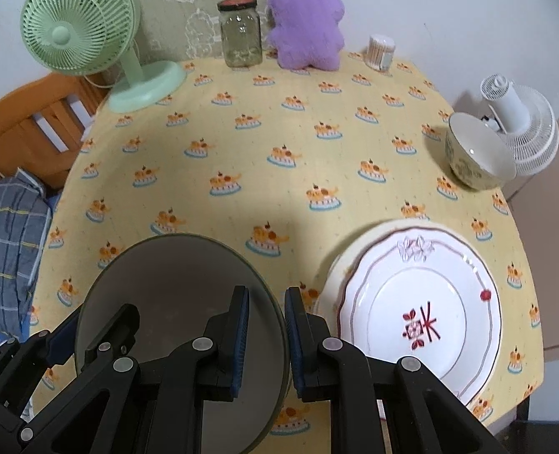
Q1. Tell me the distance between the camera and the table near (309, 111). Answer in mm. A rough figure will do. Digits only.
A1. 359

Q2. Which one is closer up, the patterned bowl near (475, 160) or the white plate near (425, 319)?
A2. white plate

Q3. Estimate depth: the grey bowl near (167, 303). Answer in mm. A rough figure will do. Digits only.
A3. 138

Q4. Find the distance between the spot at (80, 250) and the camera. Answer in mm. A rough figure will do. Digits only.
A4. 254

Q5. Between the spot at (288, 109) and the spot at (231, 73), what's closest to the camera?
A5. spot at (288, 109)

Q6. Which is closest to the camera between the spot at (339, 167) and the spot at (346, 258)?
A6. spot at (346, 258)

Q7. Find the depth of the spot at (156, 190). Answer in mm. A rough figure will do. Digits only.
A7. 294

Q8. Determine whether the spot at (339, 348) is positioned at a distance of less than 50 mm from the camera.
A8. no

